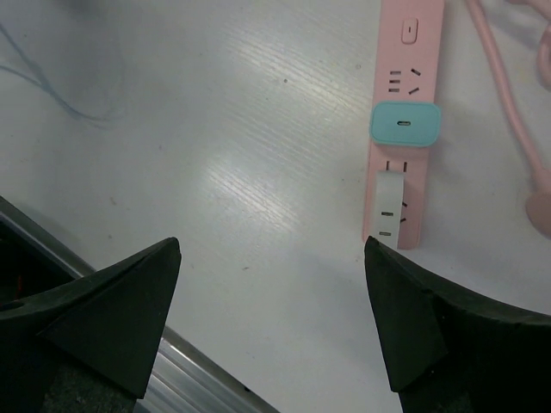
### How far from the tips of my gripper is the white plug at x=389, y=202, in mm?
The fingertips are 97 mm from the white plug at x=389, y=202.

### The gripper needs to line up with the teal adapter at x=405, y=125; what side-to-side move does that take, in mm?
That's 83 mm to the right.

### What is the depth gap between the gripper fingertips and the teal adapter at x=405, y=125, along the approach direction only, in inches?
3.8 in from the fingertips.

